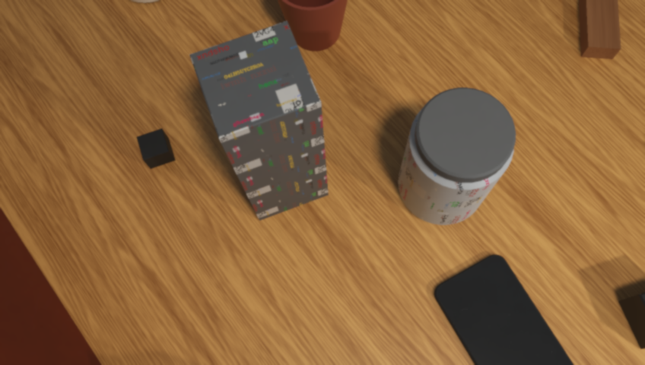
Prompt: From the camera's viewpoint, is the box at (266, 117) closer in than the jar at (455, 154)?
Response: yes

Prompt: From the camera, how far is the block at (156, 148)?
Response: about 60.0 cm

Prompt: Give me the depth of the point at (433, 104).
Response: about 48.6 cm

Prompt: distance camera the point at (421, 100)
Response: about 63.7 cm

Prompt: How far off is the point at (559, 363) from whoever took this picture?
Response: about 54.2 cm

Prompt: Estimate, in the real 3D scene, the distance from the box at (266, 117) to the point at (421, 100).
Response: about 27.2 cm

